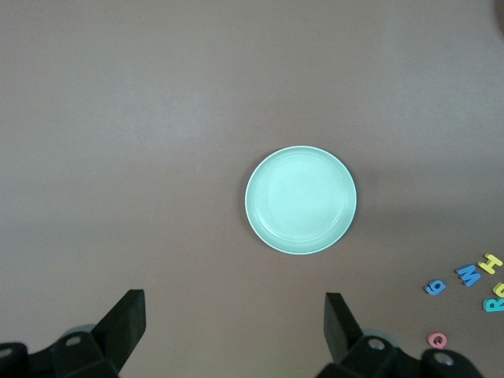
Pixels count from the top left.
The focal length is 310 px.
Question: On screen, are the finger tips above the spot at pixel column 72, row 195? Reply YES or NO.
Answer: NO.

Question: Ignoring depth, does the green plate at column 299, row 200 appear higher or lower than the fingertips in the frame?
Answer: Higher.

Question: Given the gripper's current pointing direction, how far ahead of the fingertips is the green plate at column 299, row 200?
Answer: 0.408 meters.

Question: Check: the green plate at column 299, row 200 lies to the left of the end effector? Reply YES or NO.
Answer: NO.

